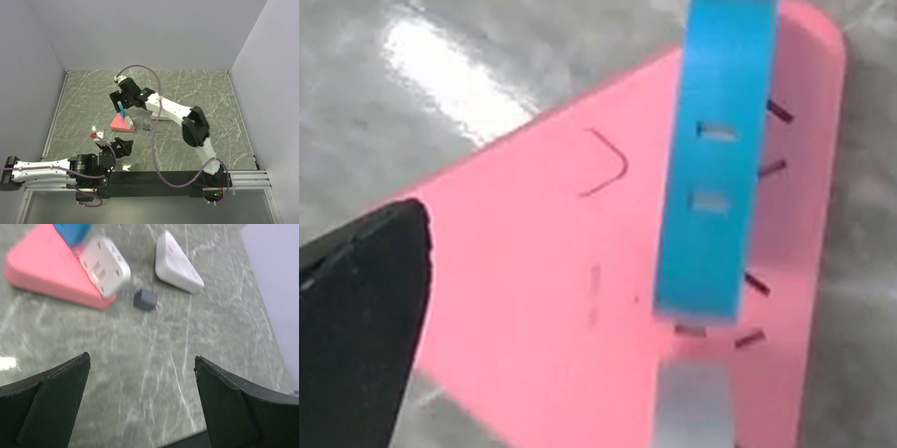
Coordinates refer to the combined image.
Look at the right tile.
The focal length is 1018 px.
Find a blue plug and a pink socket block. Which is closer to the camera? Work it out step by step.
Blue plug: at (717, 151), depth ≈ 18.2 cm
Pink socket block: at (581, 318), depth ≈ 24.2 cm
Comparison: 18.2 < 24.2
Closer to the camera: blue plug
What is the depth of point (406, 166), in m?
0.29
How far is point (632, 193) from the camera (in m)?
0.24
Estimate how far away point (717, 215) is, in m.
0.18
